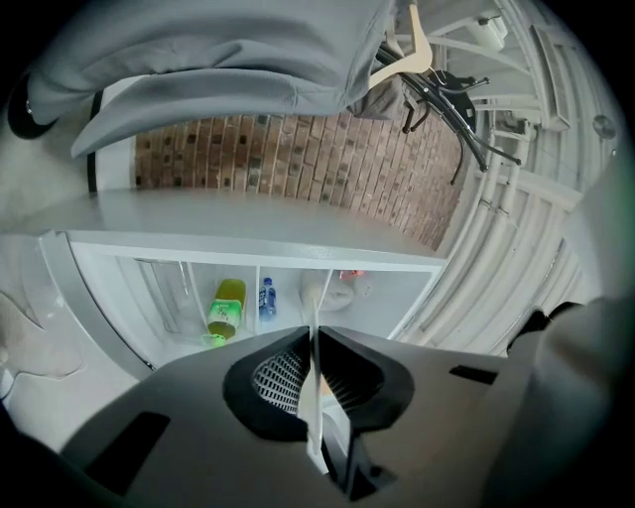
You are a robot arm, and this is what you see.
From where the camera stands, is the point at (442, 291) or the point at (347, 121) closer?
The point at (347, 121).
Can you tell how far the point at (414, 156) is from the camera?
72.4 centimeters.
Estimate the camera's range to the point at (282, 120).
50.3 centimeters.
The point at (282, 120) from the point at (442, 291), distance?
176.7 centimeters.
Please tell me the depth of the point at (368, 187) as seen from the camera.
74.9 centimeters.
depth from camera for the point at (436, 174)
81.9 centimeters.
